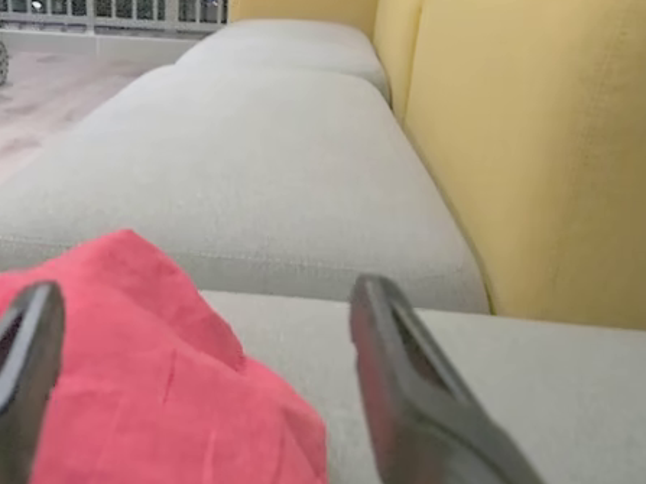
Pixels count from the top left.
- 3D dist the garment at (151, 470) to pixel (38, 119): 257.4 cm.
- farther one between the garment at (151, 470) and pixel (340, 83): Pixel (340, 83).
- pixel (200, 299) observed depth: 33.2 cm.
